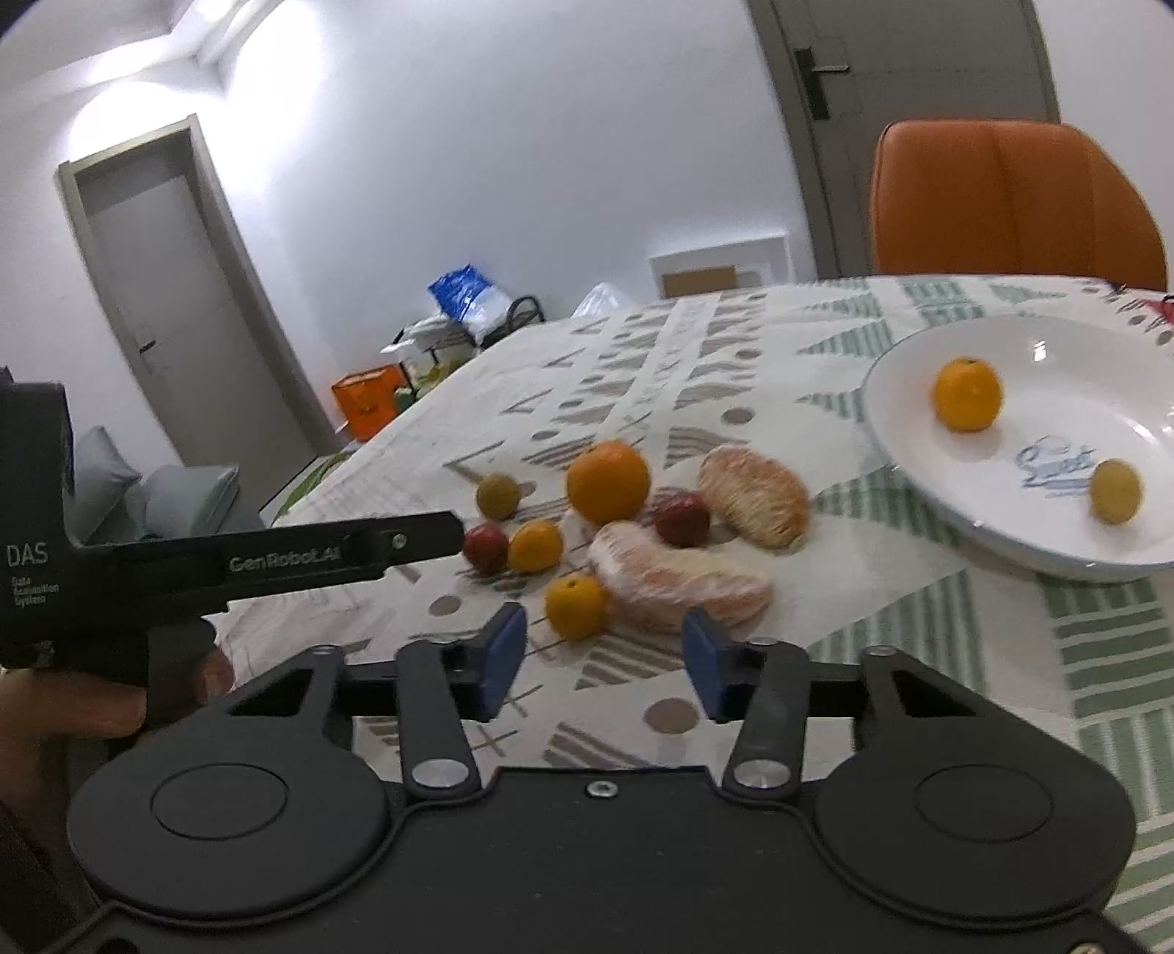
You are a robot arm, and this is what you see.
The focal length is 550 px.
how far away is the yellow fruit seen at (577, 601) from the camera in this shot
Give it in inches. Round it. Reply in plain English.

The z-distance from the camera to the yellow fruit seen at (577, 601) is 8 inches.

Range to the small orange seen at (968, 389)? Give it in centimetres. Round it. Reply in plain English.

The small orange seen at (968, 389) appears at a camera distance of 22 centimetres.

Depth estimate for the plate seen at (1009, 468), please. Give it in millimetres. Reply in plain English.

The z-distance from the camera to the plate seen at (1009, 468) is 203 millimetres.

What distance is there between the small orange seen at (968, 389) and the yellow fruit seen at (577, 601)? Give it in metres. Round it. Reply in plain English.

The small orange seen at (968, 389) and the yellow fruit seen at (577, 601) are 0.21 metres apart.

